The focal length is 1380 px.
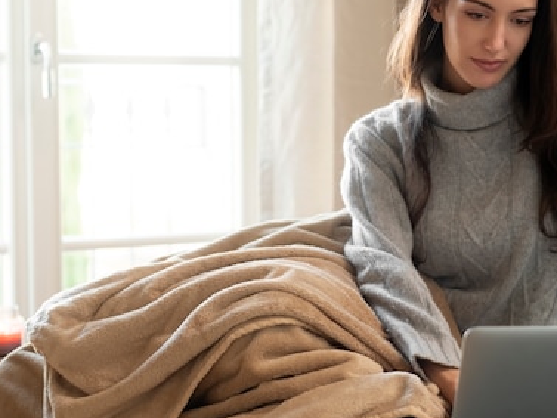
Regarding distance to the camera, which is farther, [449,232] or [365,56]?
[365,56]

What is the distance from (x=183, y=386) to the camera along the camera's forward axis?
1.86m

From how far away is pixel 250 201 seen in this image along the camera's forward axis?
148 inches

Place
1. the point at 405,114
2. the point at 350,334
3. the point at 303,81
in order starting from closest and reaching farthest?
the point at 350,334, the point at 405,114, the point at 303,81

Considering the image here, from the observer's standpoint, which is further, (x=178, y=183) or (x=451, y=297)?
(x=178, y=183)

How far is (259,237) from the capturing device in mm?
2277

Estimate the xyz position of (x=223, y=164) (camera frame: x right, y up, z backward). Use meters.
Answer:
(-0.15, 0.12, -3.76)

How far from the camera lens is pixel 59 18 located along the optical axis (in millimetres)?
3505

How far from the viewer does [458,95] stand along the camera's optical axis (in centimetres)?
217

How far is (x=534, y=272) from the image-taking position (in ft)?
6.91

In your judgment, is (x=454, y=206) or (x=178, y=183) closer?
(x=454, y=206)

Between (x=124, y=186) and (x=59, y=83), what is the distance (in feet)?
1.06

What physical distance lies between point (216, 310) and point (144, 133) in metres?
1.82

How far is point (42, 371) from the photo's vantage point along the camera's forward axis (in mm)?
2069

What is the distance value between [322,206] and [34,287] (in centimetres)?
76

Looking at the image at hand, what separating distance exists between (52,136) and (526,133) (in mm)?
1640

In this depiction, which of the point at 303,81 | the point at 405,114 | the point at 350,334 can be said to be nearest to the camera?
the point at 350,334

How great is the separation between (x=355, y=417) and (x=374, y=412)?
3cm

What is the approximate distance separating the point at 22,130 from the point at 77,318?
1.50 m

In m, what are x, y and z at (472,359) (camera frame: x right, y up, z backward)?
(0.20, -0.15, -1.41)

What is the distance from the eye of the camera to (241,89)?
376 cm

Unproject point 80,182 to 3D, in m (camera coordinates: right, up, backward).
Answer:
(-0.51, 0.07, -3.56)

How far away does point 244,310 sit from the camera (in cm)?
184
